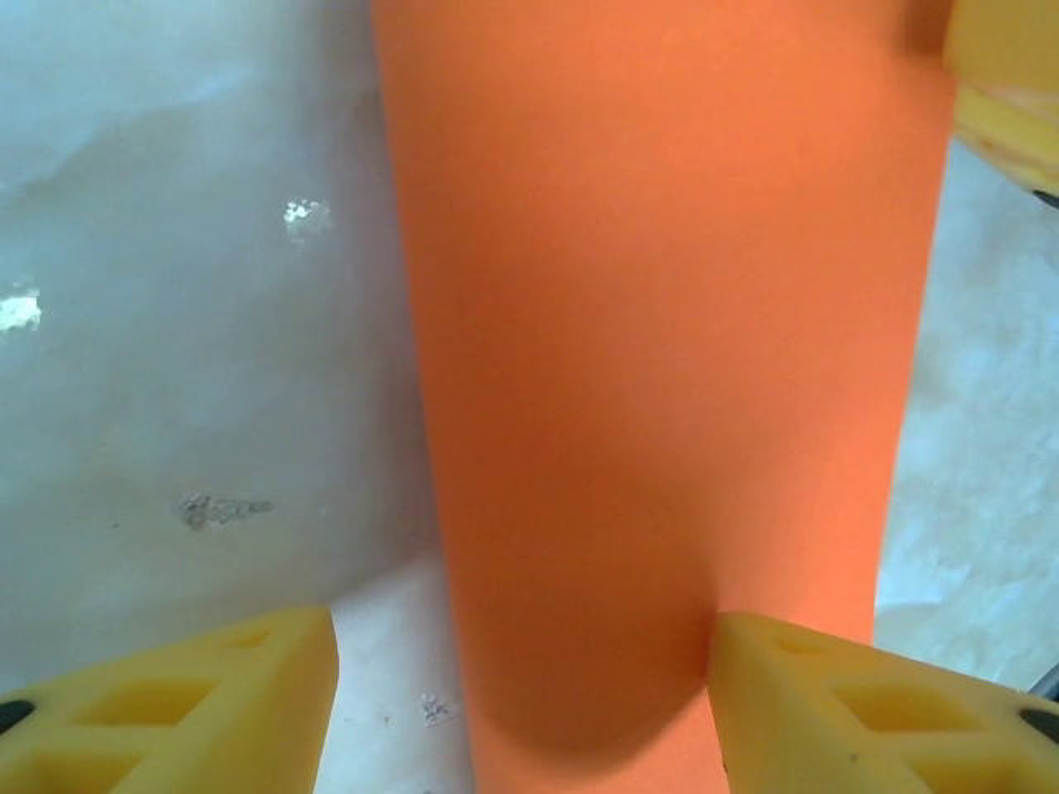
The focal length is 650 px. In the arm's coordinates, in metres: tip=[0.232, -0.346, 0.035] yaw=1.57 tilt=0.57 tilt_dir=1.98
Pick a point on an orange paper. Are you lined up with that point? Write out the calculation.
Orange paper: pixel (667, 199)
Where the gripper would land: (524, 640)
Gap right in the image ≈ 0.010 m
Gap up in the image ≈ 0.060 m
Image right, in the arm's axes = (cos(yaw), sin(yaw)) = (cos(1.57), sin(1.57)) = (0.001, 1.000)
Image up, in the arm's axes = (-sin(yaw), cos(yaw)) = (-1.000, 0.001)
Move = gap right · image right + gap up · image up = 0.010 · (0.001, 1.000) + 0.060 · (-1.000, 0.001) = (-0.060, 0.010) m
New position = tip + move = (0.232, -0.346) + (-0.060, 0.010) = (0.172, -0.336) m
Length of the move = √((-0.060)² + 0.010²) = 0.061 m
Lined up (within 0.02 m)? 0.061 ≥ 0.02, so no
